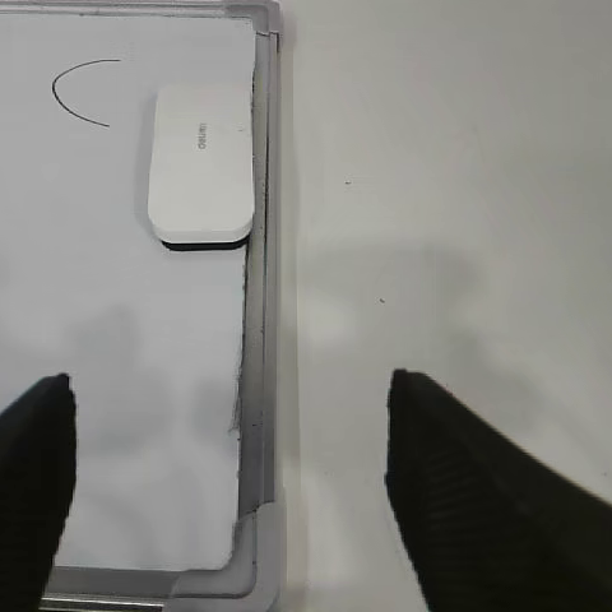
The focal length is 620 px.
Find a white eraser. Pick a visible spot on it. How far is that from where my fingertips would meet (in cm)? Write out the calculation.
Where the fingertips would meet: pixel (229, 413), depth ≈ 12.1 cm
White eraser: pixel (202, 184), depth ≈ 38.7 cm
Forward = object depth - fingertip depth = 38.7 - 12.1 = 26.6 cm
Right of the fingertips ≈ -1.9 cm
Down from the fingertips ≈ -8.6 cm
Total distance = √(forward² + right² + down²) = √(26.6² + (-1.9)² + (-8.6)²) = 28.0 cm
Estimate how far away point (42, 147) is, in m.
0.43
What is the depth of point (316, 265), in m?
0.38
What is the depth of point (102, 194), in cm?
40.7
